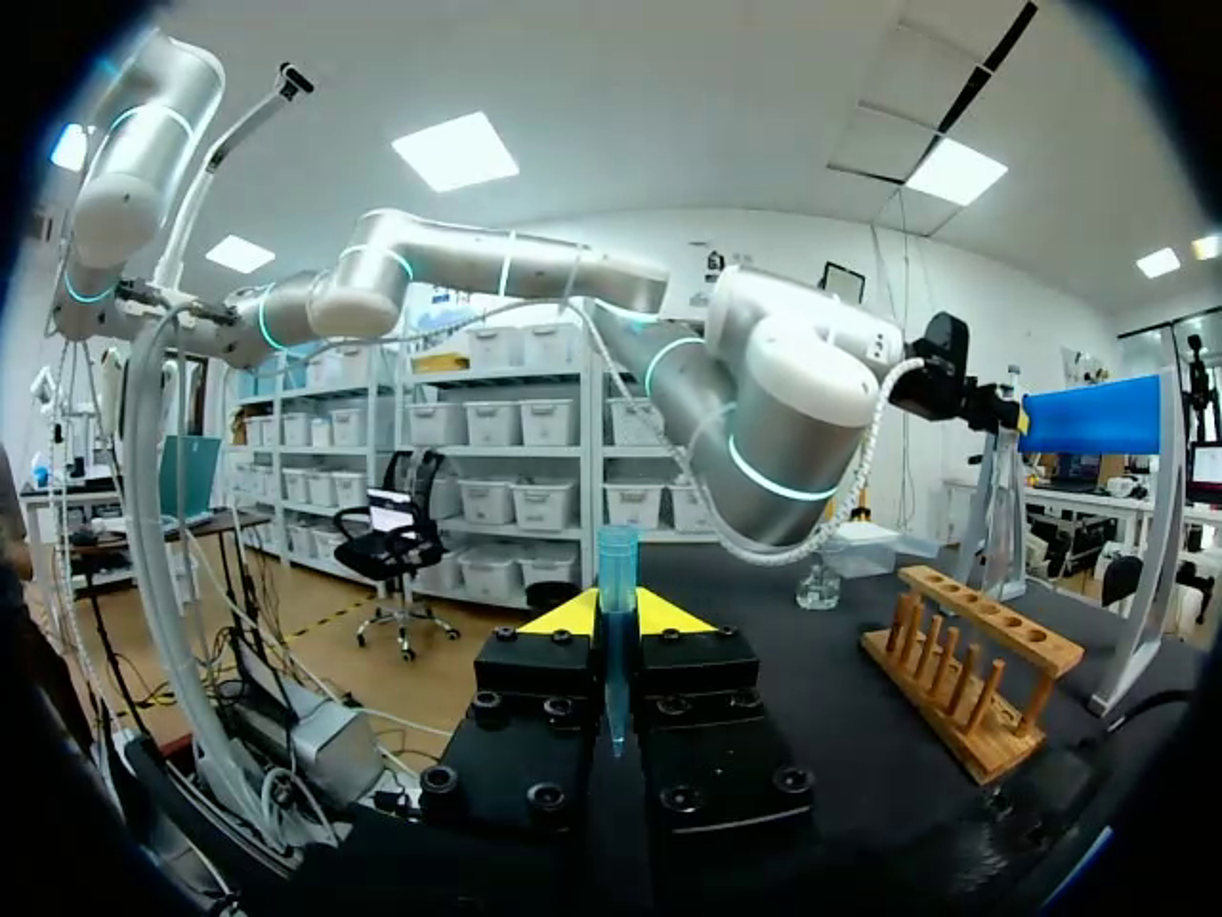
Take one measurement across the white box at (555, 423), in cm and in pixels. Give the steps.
Actual span ≈ 29.0 cm
Edges: (522, 423), (577, 423)
Span in the image = 577 − 522 = 55 px
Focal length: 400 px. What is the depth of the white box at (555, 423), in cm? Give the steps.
Depth = focal length × actual span / span in the image = 400 × 29.0 / 55 = 210.9 cm
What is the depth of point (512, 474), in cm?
236.4
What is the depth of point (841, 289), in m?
1.634
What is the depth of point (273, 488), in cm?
233.3
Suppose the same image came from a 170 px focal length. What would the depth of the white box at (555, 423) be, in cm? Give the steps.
Depth = focal length × actual span / span in the image = 170 × 29.0 / 55 = 89.6 cm
